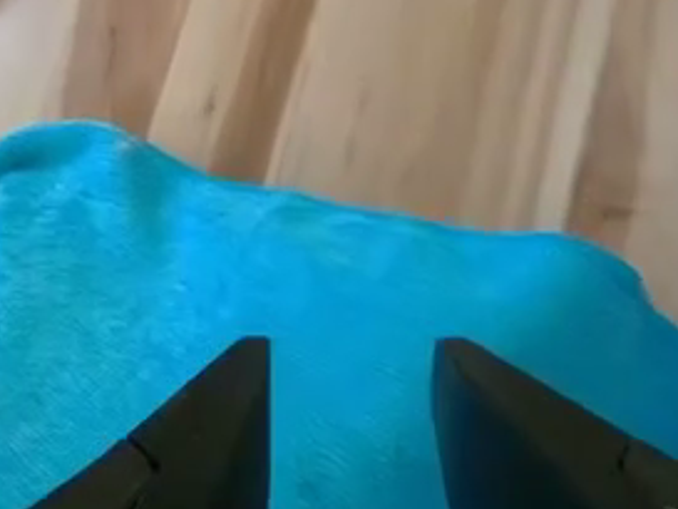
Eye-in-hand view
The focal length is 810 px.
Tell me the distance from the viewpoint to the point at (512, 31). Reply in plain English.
From the look of it, the point at (512, 31) is 23.2cm from the camera.
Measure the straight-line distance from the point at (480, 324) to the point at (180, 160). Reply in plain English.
The Euclidean distance from the point at (480, 324) to the point at (180, 160) measures 11.4cm.
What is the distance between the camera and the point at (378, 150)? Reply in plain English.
The point at (378, 150) is at a depth of 23.5cm.
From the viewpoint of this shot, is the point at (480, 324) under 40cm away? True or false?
true
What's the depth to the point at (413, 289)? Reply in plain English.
The z-distance from the camera to the point at (413, 289) is 17.8cm.
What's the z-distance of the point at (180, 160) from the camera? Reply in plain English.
Relative to the camera, the point at (180, 160) sits at a depth of 24.1cm.
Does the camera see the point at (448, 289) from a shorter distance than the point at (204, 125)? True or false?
true
